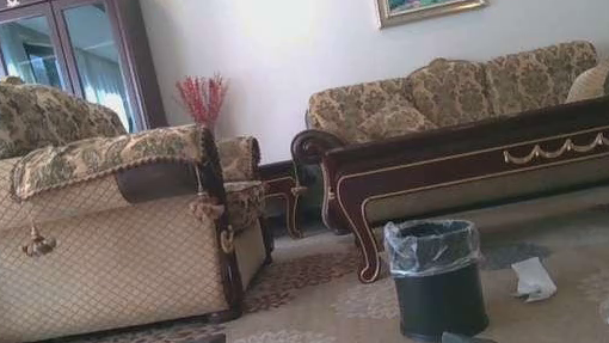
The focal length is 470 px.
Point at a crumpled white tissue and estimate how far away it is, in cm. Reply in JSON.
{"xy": [533, 277], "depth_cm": 128.7}
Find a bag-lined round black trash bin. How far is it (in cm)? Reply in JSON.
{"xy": [437, 277], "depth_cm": 109.6}
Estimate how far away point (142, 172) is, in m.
1.375
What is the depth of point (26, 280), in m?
1.570
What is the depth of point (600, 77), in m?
2.807
